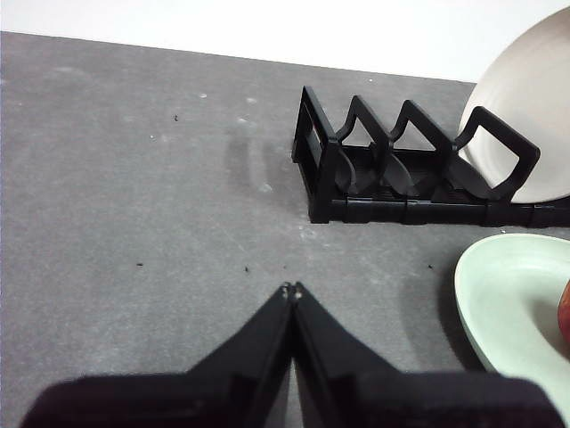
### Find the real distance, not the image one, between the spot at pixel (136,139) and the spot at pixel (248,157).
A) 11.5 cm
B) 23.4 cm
A

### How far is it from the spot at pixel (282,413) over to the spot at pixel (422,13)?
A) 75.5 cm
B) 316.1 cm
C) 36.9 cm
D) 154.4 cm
A

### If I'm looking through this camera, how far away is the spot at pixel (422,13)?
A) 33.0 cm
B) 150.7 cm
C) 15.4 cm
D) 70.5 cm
D

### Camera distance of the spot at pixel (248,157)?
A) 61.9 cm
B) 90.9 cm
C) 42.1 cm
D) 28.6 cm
C

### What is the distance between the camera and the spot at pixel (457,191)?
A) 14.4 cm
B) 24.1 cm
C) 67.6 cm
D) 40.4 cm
D

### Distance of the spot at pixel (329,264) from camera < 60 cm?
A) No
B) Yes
B

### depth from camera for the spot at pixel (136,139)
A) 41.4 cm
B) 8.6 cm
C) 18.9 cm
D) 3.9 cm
A

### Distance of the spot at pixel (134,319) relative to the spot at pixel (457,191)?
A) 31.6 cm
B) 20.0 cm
A

